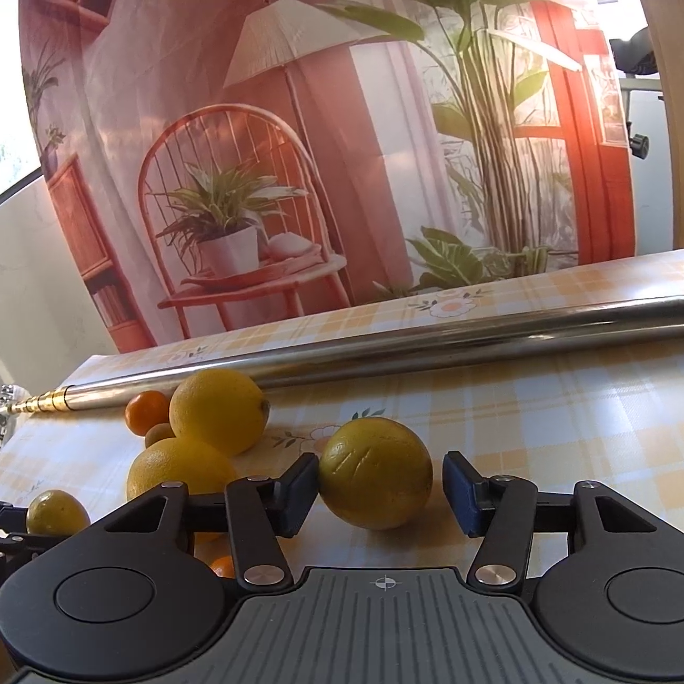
Relative to the camera, the yellow-green fruit at (x=181, y=459) sits at a depth of 16.1 cm.
The real width of the lemon at (x=376, y=471) is roughly 4.0 cm.
The lemon at (x=376, y=471) and the orange at (x=146, y=409) differ in depth, and the closer of them is the lemon.
